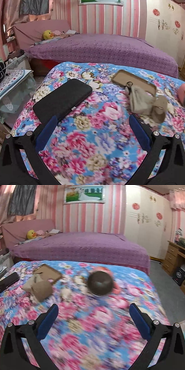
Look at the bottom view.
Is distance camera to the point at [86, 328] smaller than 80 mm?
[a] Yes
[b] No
[b] No
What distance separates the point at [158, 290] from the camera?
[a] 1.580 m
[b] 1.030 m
[b] 1.030 m
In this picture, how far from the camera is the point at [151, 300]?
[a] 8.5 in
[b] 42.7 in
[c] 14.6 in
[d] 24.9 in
[a] 8.5 in
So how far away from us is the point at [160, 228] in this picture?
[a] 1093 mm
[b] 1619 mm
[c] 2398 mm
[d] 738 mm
[b] 1619 mm
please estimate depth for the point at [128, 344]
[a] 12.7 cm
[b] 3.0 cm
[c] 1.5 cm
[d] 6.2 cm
[a] 12.7 cm
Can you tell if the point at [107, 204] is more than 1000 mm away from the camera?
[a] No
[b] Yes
[b] Yes
